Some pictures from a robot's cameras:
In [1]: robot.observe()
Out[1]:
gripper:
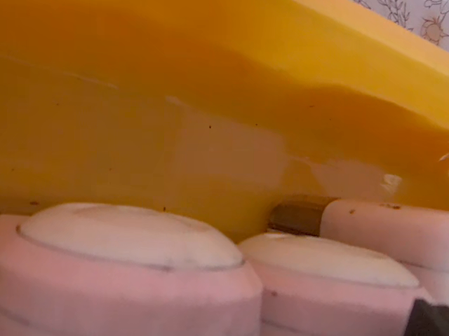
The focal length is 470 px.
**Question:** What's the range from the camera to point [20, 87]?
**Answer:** ~0.143 metres

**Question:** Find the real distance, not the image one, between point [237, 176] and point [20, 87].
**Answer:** ~0.091 metres

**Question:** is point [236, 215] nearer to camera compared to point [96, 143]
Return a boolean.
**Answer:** False

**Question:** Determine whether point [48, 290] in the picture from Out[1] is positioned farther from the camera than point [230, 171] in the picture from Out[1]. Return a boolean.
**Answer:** False

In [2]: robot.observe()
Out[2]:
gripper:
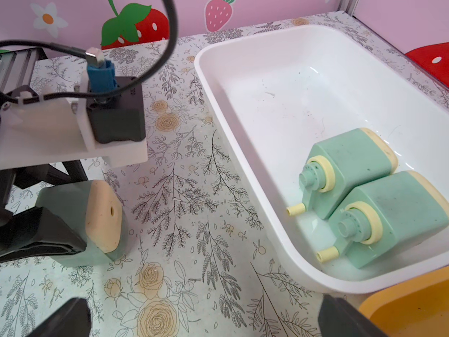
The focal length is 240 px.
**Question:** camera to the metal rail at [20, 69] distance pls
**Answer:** ~0.449 metres

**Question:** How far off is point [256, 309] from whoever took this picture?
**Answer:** ~0.237 metres

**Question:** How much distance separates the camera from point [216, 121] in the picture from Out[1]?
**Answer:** ~0.187 metres

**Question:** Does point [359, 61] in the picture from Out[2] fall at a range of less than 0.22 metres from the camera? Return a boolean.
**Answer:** False

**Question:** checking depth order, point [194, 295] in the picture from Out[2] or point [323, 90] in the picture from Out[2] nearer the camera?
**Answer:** Point [194, 295] in the picture from Out[2]

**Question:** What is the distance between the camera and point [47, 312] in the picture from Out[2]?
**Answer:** ~0.221 metres

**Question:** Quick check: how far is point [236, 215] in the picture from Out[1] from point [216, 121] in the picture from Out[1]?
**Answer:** ~0.036 metres

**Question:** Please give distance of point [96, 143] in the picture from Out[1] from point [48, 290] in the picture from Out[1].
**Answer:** ~0.086 metres

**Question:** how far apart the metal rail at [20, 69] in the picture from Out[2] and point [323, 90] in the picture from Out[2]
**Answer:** ~0.573 metres

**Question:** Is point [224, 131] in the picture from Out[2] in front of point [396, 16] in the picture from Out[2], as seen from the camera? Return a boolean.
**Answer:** True

